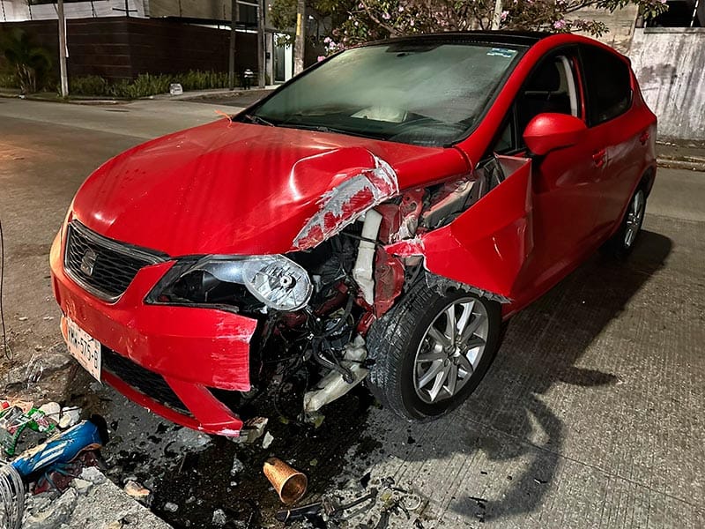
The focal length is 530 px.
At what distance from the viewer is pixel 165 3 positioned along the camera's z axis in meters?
19.1

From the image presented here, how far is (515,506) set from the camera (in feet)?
6.28

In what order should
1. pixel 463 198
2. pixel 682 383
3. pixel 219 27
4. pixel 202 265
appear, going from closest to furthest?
pixel 202 265 → pixel 463 198 → pixel 682 383 → pixel 219 27

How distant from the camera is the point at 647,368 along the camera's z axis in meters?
2.78

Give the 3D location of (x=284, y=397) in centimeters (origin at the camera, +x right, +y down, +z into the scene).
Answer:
(-31, 60, 240)

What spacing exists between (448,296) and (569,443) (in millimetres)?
828

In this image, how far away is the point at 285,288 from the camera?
179 centimetres

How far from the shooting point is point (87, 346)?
6.52 feet

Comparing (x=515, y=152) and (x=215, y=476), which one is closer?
(x=215, y=476)

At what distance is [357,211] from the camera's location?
1.81m

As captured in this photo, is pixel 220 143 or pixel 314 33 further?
pixel 314 33

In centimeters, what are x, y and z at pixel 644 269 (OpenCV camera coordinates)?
(225, 4, 409)

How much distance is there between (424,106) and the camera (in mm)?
2555

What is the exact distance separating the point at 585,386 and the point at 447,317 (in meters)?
0.95

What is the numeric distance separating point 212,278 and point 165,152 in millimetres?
791

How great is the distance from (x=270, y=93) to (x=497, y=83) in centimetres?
145

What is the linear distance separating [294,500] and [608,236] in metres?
2.76

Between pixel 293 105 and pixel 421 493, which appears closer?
pixel 421 493

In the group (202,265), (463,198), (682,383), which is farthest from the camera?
(682,383)

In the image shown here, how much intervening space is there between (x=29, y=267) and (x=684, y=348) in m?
4.23

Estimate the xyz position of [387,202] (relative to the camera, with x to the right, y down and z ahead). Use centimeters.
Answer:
(13, -24, 202)

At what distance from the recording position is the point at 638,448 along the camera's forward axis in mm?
2207

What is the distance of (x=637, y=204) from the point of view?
13.4 feet
